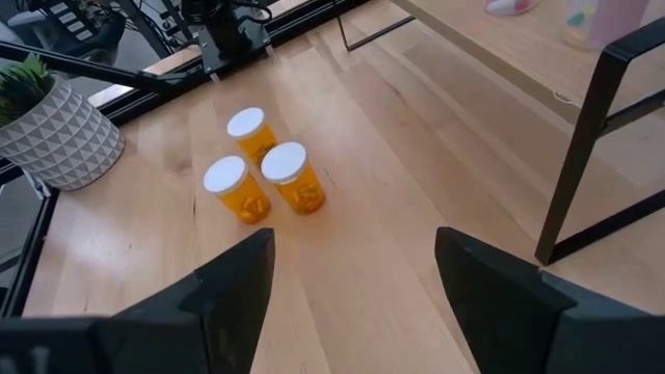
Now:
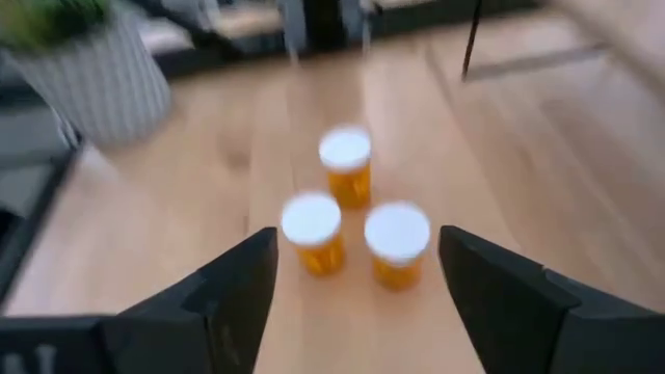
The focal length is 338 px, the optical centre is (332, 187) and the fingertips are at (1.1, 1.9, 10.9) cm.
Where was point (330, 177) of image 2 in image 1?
[242, 145]
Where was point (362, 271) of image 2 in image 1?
[284, 209]
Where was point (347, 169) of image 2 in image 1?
[250, 136]
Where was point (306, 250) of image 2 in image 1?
[237, 206]
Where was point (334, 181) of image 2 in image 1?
[245, 148]
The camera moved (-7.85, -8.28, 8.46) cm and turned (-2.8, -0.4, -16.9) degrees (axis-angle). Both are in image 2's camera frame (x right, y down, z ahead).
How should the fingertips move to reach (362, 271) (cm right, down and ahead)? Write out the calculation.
Same point in image 1: (284, 209)
Lens distortion: small
Without the rotation = (284, 209) rotated by (2.8, 0.4, 16.9) degrees = (285, 178)
Parallax in y = 178 - 271 = -93 px
Pixels from centre = 178 - 187 = -9 px
Depth = (focal length * move down - pixels from centre * move ahead) / parallax = (338 * (-8.28) - (-9) * 8.46) / (-93) = (-2798.64 - (-76.14)) / (-93) = -2722.5 / (-93) = 29.3 cm
Right of the camera = (x - centre x) * depth / focal length = (362 - 332) * 29.3 / 338 = 2.6 cm
Down from the camera = (y - centre y) * depth / focal length = (271 - 187) * 29.3 / 338 = 7.3 cm
From the fingertips = (right, down, depth) - fingertips = (2.6, 7.3, 29.3) - (1.1, 1.9, 10.9) = (1.5, 5.4, 18.4) cm
Between the fingers? no
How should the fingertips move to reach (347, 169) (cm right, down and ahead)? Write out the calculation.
Same point in image 1: (250, 136)
Lens distortion: small
Without the rotation = (250, 136) rotated by (2.8, 0.4, 16.9) degrees = (273, 98)
Parallax in x = 273 - 347 = -74 px
Pixels from centre = 273 - 332 = -59 px
Depth = (focal length * move right - pixels from centre * move ahead) / parallax = (338 * (-7.85) - (-59) * 8.46) / (-74) = (-2653.3 - (-499.14)) / (-74) = -2154.16 / (-74) = 29.1 cm
Right of the camera = (x - centre x) * depth / focal length = (347 - 332) * 29.1 / 338 = 1.3 cm
Down from the camera = (y - centre y) * depth / focal length = (169 - 187) * 29.1 / 338 = -1.5 cm
From the fingertips = (right, down, depth) - fingertips = (1.3, -1.5, 29.1) - (1.1, 1.9, 10.9) = (0.2, -3.4, 18.2) cm
Between the fingers? no
